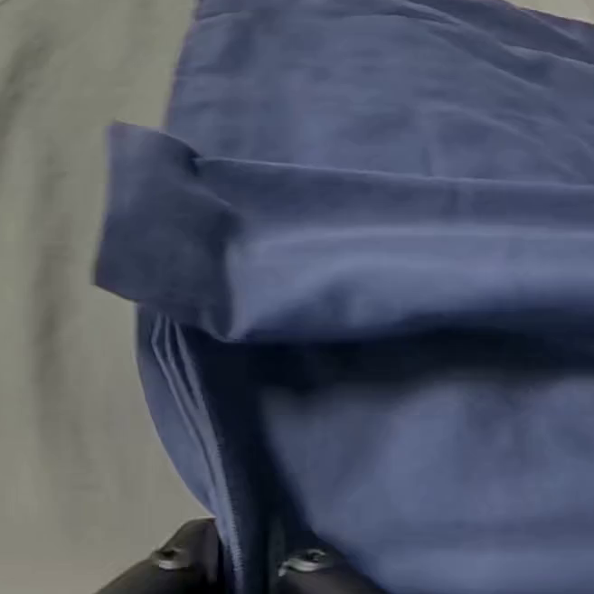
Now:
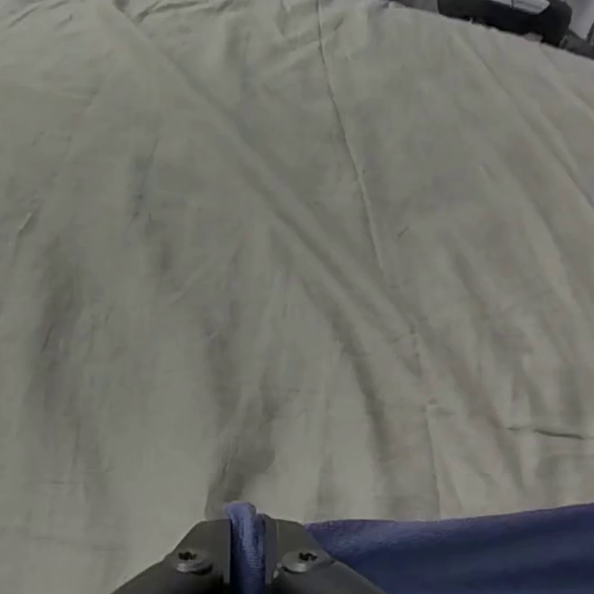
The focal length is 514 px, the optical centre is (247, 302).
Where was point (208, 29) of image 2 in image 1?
out of view
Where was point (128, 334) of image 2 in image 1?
[112, 63]
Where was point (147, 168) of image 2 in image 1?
out of view
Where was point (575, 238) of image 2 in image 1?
out of view
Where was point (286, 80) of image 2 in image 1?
out of view
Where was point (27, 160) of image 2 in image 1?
out of view
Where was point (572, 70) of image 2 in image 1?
out of view
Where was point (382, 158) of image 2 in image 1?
out of view
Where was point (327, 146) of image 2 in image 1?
out of view
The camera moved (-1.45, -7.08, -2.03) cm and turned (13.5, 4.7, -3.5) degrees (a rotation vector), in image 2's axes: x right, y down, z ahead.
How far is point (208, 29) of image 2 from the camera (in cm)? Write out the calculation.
In image 1: out of view, so can't triangulate
Estimated depth: about 52.6 cm
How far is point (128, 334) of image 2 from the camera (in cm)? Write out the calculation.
In image 1: (112, 63)
Lens distortion: too large to triangulate
Estimated depth: about 22.9 cm
